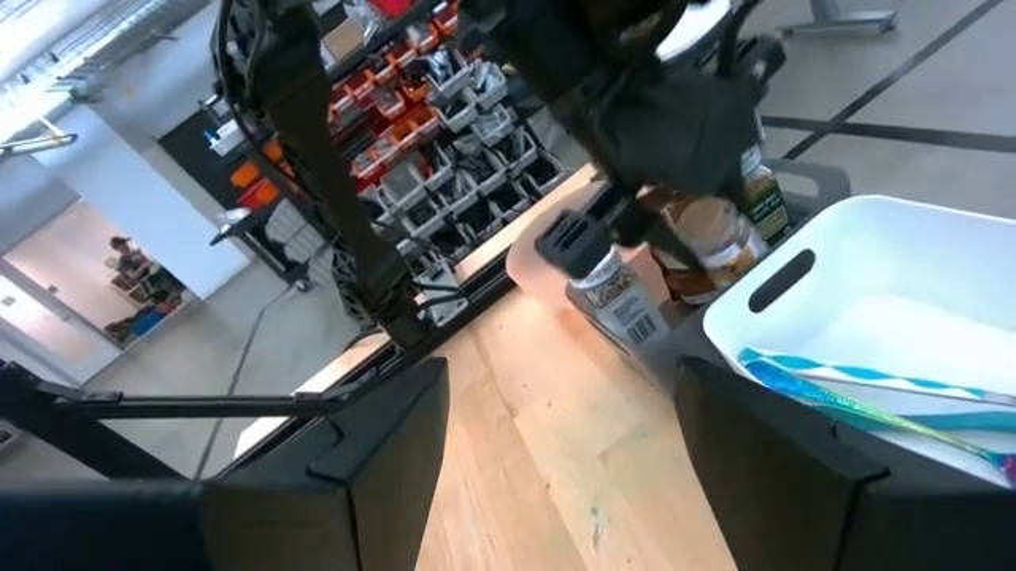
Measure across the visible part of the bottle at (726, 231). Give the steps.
Real size ≈ 4.2 cm
Edges: (697, 254), (745, 217)
Apparent size = sqrt((745 - 697)^2 + (254 - 217)^2) = 61 px
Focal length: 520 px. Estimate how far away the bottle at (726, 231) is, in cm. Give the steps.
Distance = focal length * real size / apparent size = 520 * 4.2 / 61 = 35.8 cm
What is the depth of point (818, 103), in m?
2.211
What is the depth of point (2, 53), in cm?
345.8
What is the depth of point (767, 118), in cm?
236.3
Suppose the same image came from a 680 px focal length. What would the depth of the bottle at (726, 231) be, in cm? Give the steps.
Distance = focal length * real size / apparent size = 680 * 4.2 / 61 = 46.8 cm
